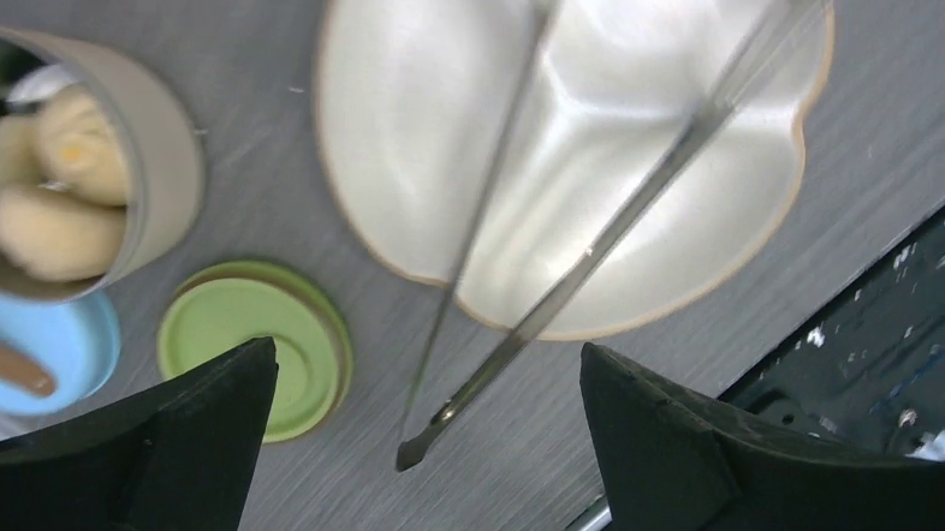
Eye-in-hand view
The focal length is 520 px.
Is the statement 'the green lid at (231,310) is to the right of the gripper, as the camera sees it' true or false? false
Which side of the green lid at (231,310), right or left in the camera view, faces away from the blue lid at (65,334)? right
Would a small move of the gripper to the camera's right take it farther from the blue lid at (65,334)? yes
